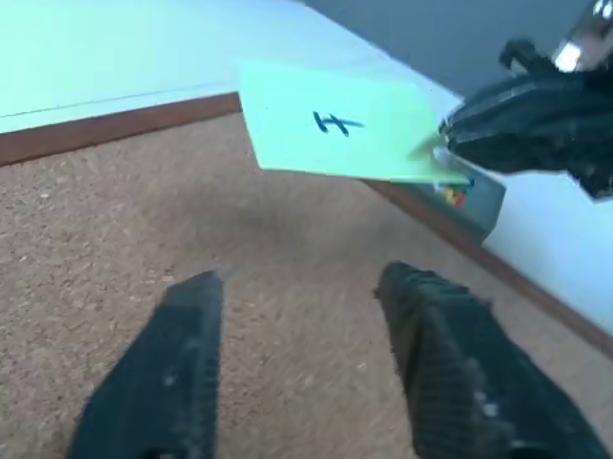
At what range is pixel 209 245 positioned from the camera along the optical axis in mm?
212

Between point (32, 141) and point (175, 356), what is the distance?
0.588ft

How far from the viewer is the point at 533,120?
0.585ft

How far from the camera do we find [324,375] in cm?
18.4

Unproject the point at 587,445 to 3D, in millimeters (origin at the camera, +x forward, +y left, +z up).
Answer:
(68, -35, -27)

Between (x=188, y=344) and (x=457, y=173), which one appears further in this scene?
(x=457, y=173)

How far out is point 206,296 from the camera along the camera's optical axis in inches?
3.57

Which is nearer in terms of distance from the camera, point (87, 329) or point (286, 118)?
point (87, 329)

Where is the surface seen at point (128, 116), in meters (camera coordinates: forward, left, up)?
(0.259, 0.090, 0.058)

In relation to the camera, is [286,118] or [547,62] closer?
[286,118]

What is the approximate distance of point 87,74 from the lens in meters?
0.30

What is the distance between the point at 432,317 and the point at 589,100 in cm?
14.1

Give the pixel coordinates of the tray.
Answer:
[473,195]

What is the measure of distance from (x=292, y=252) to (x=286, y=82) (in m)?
0.08

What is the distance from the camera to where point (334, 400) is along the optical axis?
17.8 centimetres

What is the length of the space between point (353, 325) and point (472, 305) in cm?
13.1

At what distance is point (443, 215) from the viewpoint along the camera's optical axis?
0.33m

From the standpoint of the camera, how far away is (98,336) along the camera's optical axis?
155 mm
